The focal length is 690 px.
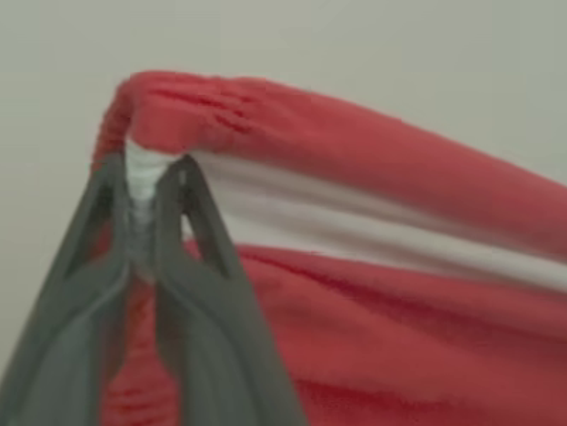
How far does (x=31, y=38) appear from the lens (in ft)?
1.044

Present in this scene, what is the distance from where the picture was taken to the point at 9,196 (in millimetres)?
368

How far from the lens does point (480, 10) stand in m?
0.490

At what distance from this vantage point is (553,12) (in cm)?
52.5

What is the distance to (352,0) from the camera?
16.85 inches

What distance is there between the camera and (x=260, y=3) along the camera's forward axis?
38.9 centimetres

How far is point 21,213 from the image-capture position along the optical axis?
14.76 inches
